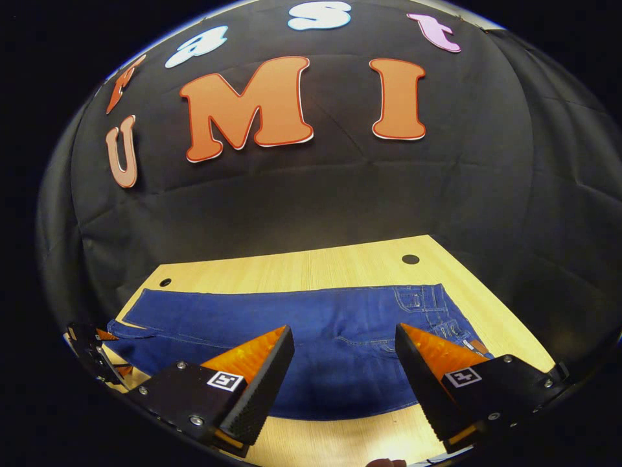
What distance is the jeans at pixel (295, 310) from the camera at?
A: 40.8 cm
B: 79.7 cm
Answer: A: 40.8 cm
Estimate the true distance between point (328, 380) and the wooden table at pixel (337, 266).
A: 33.5 cm
B: 17.2 cm
Answer: A: 33.5 cm
the camera and the wooden table at pixel (337, 266) more than 40 cm apart?
A: No
B: Yes
Answer: B: Yes
Quick one: depth of point (476, 163)?
A: 44.5 cm
B: 86.6 cm
Answer: A: 44.5 cm
If I drew a straight line from the jeans at pixel (295, 310) to point (342, 255), how long would it be?
A: 23.6 cm
B: 69.4 cm
C: 40.5 cm
D: 13.8 cm
Answer: A: 23.6 cm
